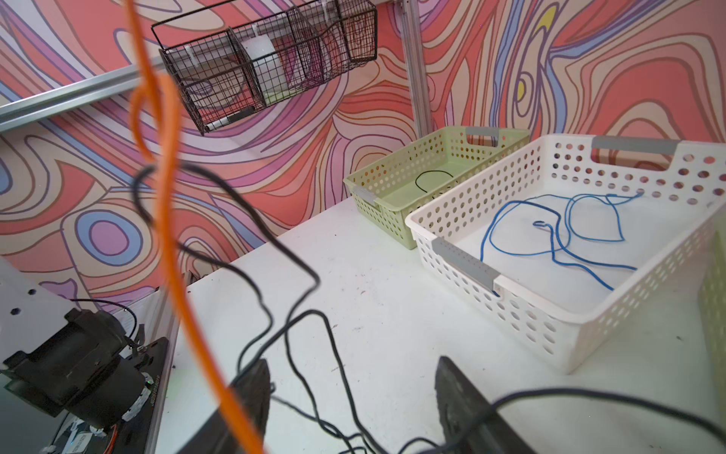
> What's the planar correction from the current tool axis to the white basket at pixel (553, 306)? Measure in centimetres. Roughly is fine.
right 15 centimeters, down 5 centimeters
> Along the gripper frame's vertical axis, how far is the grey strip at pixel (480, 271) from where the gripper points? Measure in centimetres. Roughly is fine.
down 5 centimeters
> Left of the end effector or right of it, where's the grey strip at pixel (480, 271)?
right
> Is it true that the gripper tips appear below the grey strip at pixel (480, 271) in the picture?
yes
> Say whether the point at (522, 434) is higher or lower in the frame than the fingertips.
lower
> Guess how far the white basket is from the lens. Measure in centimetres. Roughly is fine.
roughly 19 centimeters
